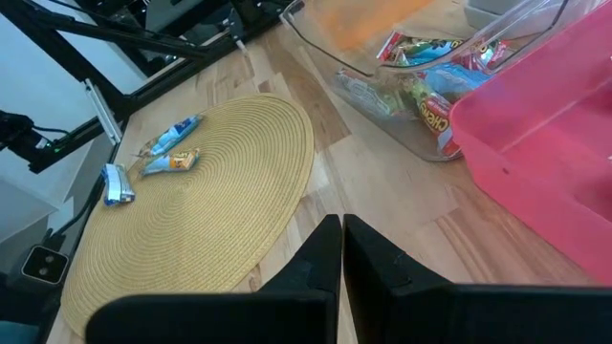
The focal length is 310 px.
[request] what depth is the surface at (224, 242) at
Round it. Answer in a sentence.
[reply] Looking through the camera, the surface at (224, 242) is about 31 centimeters away.
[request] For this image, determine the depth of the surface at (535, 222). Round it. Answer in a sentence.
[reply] The image puts the surface at (535, 222) at a depth of 19 centimeters.
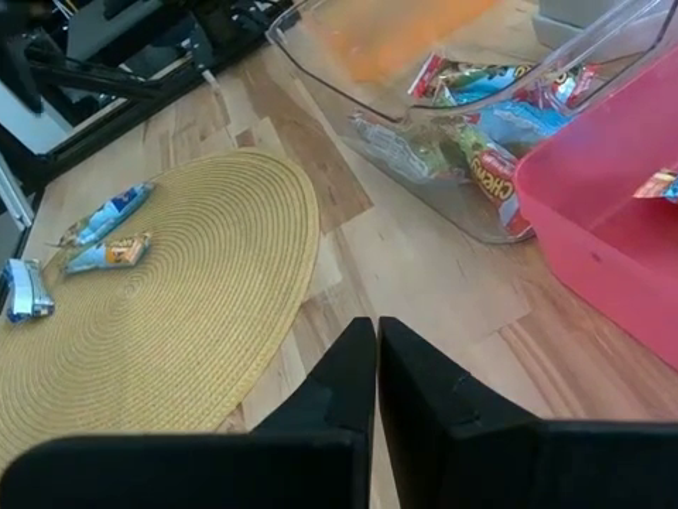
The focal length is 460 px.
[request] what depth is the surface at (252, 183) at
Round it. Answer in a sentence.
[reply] Looking through the camera, the surface at (252, 183) is about 43 centimeters away.
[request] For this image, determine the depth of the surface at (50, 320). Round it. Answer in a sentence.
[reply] The image puts the surface at (50, 320) at a depth of 43 centimeters.
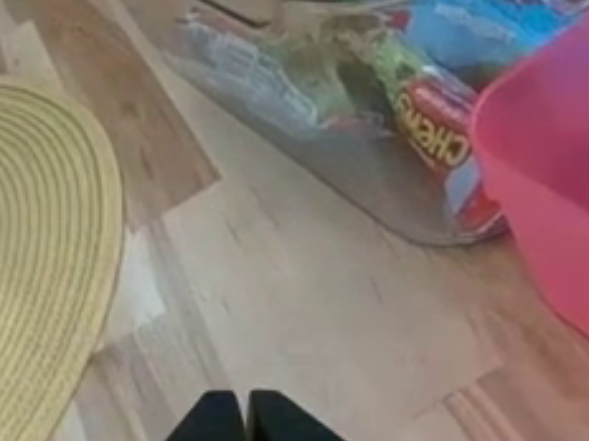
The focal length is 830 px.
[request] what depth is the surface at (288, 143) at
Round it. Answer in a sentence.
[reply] Looking through the camera, the surface at (288, 143) is about 33 centimeters away.
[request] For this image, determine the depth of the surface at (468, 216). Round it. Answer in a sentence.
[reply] The image puts the surface at (468, 216) at a depth of 27 centimeters.
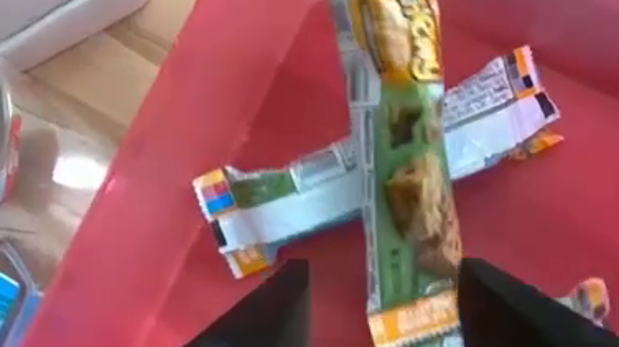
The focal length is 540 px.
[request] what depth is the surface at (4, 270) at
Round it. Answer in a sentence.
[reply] Looking through the camera, the surface at (4, 270) is about 20 centimeters away.
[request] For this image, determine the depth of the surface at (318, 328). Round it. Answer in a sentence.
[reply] The image puts the surface at (318, 328) at a depth of 21 centimeters.
